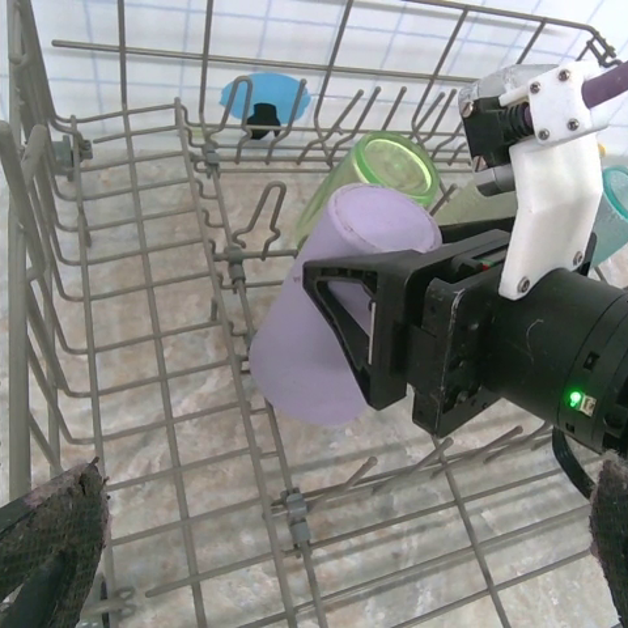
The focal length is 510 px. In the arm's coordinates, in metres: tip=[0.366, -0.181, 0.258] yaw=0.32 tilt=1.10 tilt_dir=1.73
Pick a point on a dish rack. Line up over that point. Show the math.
Dish rack: pixel (151, 254)
Spot straight below the gripper: (218, 607)
Offset right in the picture ≈ -0.084 m
Offset up in the picture ≈ 0.242 m
Picture right, in the arm's axes = (cos(yaw), sin(yaw)) = (cos(0.32), sin(0.32)) = (0.949, 0.315)
Picture up, in the arm's axes = (-sin(yaw), cos(yaw)) = (-0.315, 0.949)
Move = offset right × picture right + offset up × picture up = -0.084 × (0.949, 0.315) + 0.242 × (-0.315, 0.949) = (-0.156, 0.203) m
Target = tip + move = (0.366, -0.181) + (-0.156, 0.203) = (0.210, 0.022) m
Distance to move = √((-0.156)² + 0.203²) = 0.256 m
Already lined up (within 0.02 m)? 0.256 ≥ 0.02, so no
